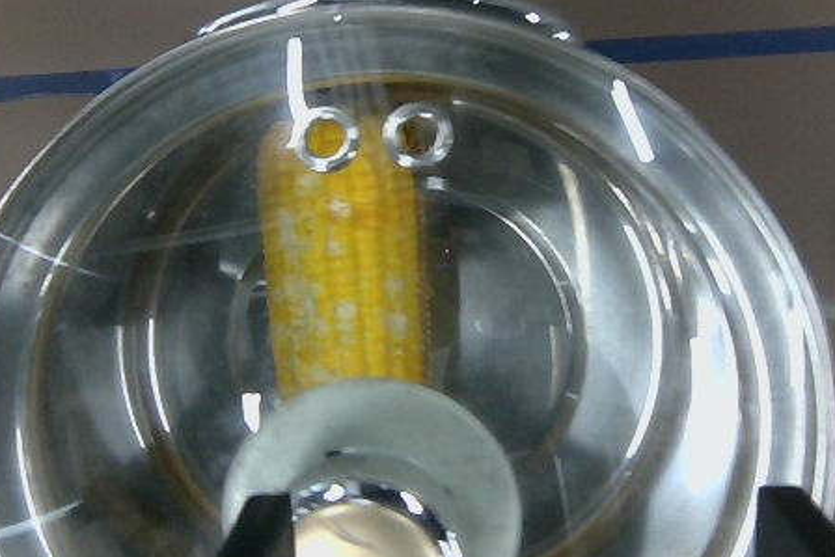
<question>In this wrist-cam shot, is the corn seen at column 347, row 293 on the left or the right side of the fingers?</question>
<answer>left</answer>
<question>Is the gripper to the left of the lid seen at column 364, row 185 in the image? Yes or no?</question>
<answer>No.</answer>
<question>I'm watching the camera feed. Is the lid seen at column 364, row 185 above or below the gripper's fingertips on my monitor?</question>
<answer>Above.</answer>
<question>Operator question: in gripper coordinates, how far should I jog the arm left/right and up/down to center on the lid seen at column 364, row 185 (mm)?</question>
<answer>40 left, then 52 up</answer>
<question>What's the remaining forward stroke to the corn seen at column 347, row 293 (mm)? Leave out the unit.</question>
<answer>105</answer>
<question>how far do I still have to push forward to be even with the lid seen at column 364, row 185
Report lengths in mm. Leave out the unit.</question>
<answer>105</answer>
